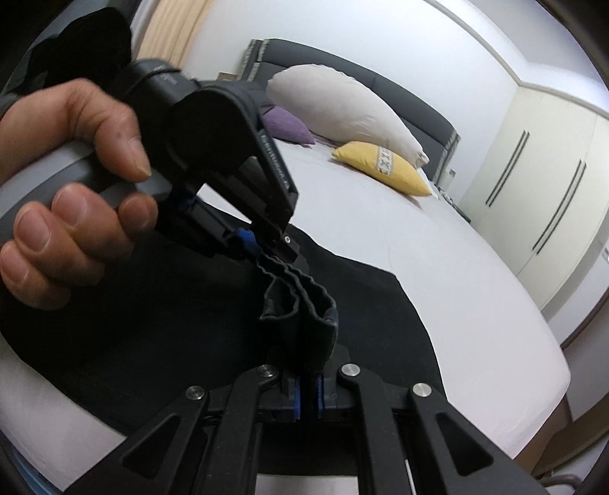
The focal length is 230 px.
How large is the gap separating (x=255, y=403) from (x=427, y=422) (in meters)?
0.053

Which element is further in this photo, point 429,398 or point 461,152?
point 461,152

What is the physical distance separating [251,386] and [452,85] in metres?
2.469

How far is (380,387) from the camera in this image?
0.070 m

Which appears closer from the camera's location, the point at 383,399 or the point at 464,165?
the point at 383,399

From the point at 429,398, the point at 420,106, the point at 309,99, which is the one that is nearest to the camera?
the point at 429,398

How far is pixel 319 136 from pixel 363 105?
1.016 feet

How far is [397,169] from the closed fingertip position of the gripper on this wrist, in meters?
0.907

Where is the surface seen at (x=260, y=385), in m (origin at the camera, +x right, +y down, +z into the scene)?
(-0.016, 0.044, 0.072)

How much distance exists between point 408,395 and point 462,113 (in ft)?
8.114

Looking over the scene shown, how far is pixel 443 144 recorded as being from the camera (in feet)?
5.416

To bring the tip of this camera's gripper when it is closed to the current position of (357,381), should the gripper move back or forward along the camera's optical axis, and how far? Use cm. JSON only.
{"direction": "back", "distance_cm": 5.6}

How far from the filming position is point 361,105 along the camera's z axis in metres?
1.043

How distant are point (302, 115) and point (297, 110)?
0.142 ft

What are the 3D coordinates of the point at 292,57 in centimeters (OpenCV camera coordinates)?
(-9.6, -147.4, 123.7)

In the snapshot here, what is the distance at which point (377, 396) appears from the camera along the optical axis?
6.5 centimetres

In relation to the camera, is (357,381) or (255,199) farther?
(255,199)

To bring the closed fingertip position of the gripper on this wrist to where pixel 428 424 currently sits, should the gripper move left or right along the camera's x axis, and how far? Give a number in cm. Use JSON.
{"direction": "right", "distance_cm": 3.4}

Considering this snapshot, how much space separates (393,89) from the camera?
1.398 metres

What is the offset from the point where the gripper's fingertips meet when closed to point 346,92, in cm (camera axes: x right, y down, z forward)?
(22.4, -96.1, 91.4)

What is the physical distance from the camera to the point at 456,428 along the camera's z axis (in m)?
0.045

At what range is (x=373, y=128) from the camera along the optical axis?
104.8 cm

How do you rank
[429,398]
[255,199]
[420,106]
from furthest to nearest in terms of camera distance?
[420,106] > [255,199] > [429,398]

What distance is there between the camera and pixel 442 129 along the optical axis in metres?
1.569

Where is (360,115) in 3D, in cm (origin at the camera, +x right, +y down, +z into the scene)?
(28.7, -76.0, 104.6)

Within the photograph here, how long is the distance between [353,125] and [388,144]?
0.205m

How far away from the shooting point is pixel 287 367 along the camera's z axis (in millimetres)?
87
